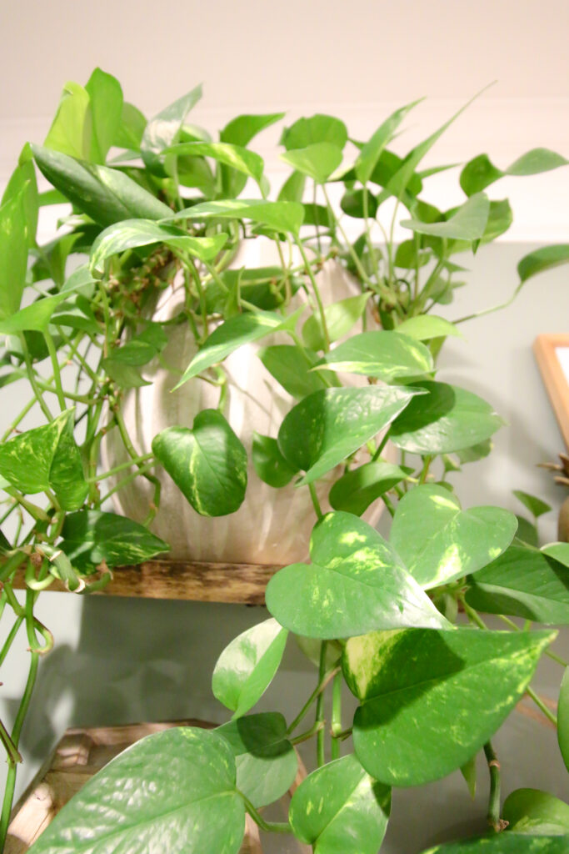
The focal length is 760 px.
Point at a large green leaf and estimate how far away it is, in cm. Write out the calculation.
Location: (433, 696)
Endpoints: (355, 737), (555, 633)
Size in the image = sqrt((555 - 355)**2 + (737 - 633)**2) = 225 px
Physical size ~ 11.2 cm
Distance = focal length * physical size / size in the image = 760 * 11.2 / 225 = 37.8 cm
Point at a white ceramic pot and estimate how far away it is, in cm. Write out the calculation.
Location: (244, 414)
Endpoints: (177, 290), (223, 562)
Size in the image = sqrt((223 - 177)**2 + (562 - 290)**2) = 276 px
Physical size ~ 20.4 cm
Distance = focal length * physical size / size in the image = 760 * 20.4 / 276 = 56.2 cm
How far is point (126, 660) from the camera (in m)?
0.72
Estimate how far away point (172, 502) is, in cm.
56.1
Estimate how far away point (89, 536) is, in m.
0.54
